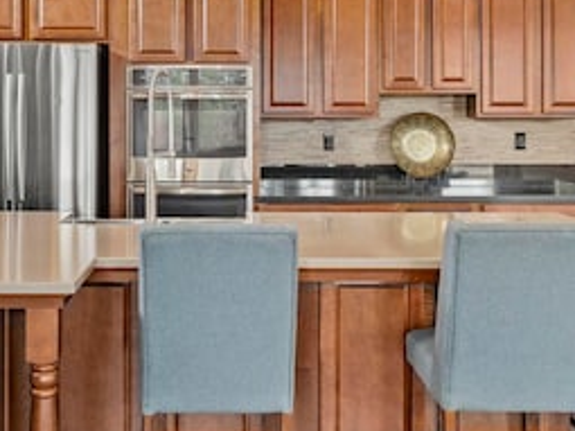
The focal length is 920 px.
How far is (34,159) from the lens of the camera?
476cm

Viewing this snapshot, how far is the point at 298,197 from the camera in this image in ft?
16.0

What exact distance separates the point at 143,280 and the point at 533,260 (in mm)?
1042

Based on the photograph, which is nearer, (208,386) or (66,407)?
(208,386)

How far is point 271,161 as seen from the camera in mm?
5668

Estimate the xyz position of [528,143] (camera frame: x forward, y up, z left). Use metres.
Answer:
(5.76, 0.46, -1.48)

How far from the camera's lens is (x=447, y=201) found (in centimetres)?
496

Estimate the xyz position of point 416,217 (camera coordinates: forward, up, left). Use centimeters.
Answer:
(374, 0, -51)

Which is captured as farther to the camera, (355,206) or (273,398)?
(355,206)

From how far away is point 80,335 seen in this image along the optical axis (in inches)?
119

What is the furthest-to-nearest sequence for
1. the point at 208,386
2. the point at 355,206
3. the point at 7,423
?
the point at 355,206 > the point at 7,423 > the point at 208,386

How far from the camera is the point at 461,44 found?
5260mm

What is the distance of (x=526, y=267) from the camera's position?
99.7 inches

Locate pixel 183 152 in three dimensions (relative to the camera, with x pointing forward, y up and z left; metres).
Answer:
(4.93, 0.34, 0.57)

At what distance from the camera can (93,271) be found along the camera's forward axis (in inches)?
105

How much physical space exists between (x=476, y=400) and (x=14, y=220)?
186 cm

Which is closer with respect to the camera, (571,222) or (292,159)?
(571,222)

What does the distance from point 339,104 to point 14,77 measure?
1.83 m

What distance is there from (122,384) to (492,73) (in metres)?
3.14

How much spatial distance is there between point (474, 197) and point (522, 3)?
119 centimetres

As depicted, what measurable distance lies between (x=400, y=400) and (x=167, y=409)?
0.92 meters

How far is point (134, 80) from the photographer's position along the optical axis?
4.94 m

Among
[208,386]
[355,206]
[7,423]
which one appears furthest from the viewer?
[355,206]
